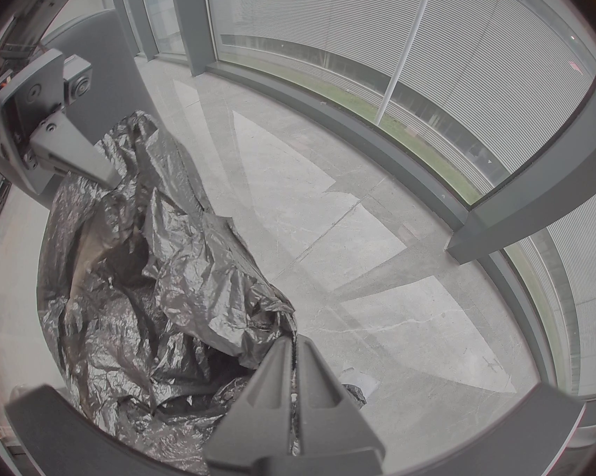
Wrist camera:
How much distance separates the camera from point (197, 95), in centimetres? 63.7 cm
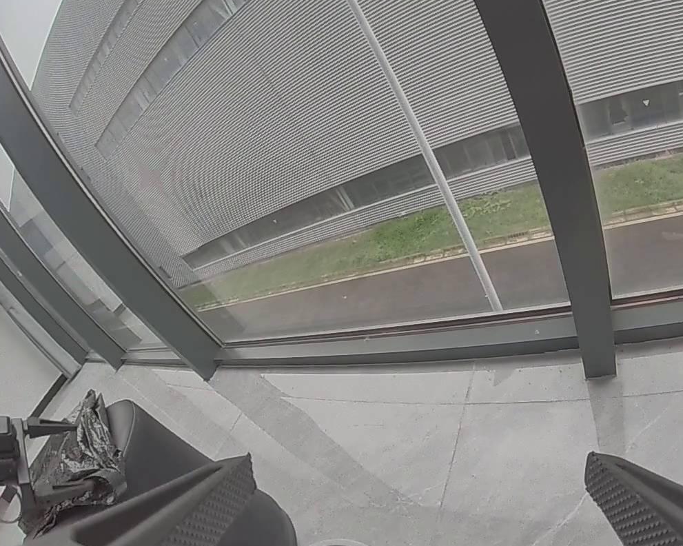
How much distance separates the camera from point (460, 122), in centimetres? 56.2 cm
